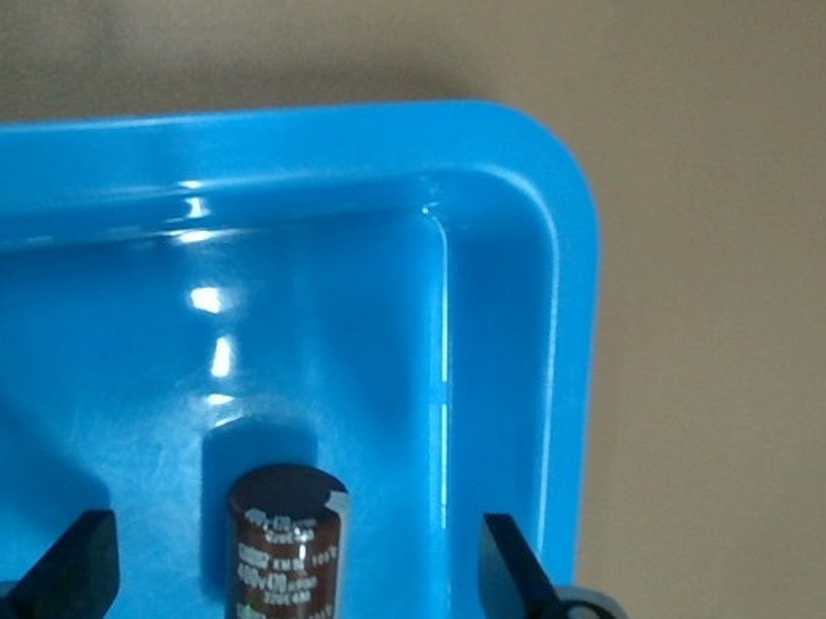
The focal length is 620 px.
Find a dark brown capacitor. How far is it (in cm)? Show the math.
Pixel: (290, 508)
Opposite edges: (229, 575), (337, 579)
Size in the image = √((337 - 229)² + (579 - 575)²) = 108 px
Actual size ≈ 2.5 cm
Distance = focal length × actual size / size in the image = 620 × 2.5 / 108 = 14.4 cm
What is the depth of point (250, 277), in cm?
14.7
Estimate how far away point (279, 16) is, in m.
0.136
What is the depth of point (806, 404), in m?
0.244
